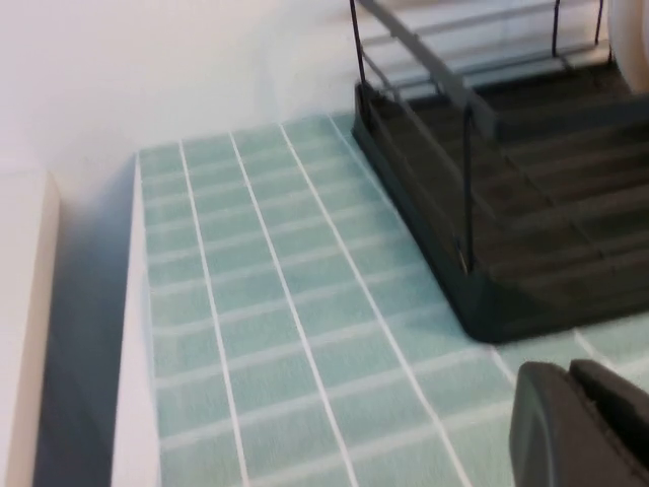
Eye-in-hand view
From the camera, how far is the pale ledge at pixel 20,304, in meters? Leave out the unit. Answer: 0.464
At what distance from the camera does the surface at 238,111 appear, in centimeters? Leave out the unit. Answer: 63.4
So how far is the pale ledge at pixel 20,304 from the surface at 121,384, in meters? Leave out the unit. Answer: 0.142
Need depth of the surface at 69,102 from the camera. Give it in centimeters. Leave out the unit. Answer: 59.6
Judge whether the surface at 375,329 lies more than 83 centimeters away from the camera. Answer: No
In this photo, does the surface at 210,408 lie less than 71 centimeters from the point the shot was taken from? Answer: Yes
